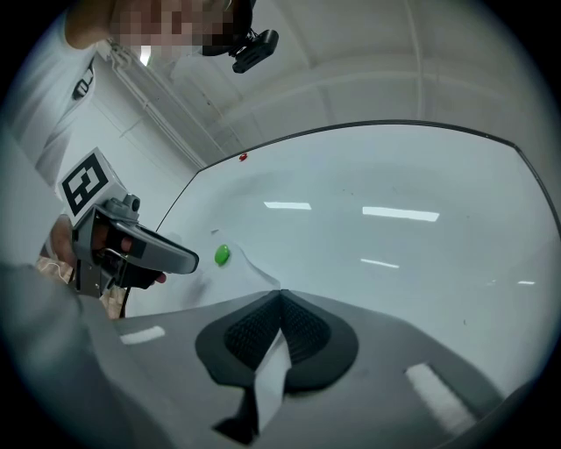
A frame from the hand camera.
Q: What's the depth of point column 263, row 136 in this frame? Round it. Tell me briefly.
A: 242 cm.
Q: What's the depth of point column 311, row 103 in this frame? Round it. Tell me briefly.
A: 159 cm.
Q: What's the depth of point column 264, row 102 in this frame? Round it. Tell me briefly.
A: 178 cm.
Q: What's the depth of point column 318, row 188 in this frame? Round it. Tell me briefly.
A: 17 cm.
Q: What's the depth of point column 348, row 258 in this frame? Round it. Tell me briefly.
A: 11 cm.
